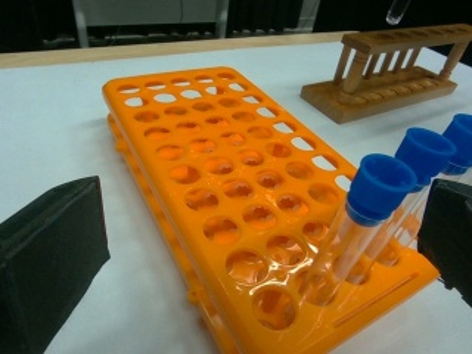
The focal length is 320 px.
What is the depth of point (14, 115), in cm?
29.1
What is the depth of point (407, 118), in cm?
38.2
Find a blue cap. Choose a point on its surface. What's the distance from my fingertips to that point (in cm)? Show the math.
Where the fingertips would meet: at (258, 198), depth ≈ 11.4 cm
Blue cap: at (425, 151), depth ≈ 10.3 cm
Forward = object depth − fingertip depth = 10.3 − 11.4 = -1.1 cm
Right of the fingertips ≈ 5.3 cm
Down from the fingertips ≈ -1.6 cm
Distance = √(forward² + right² + down²) = √((-1.1)² + 5.3² + (-1.6)²) = 5.6 cm
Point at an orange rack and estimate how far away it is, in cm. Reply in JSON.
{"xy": [244, 180], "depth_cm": 18.8}
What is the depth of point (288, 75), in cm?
43.3
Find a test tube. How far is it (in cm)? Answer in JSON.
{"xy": [384, 180], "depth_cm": 10.0}
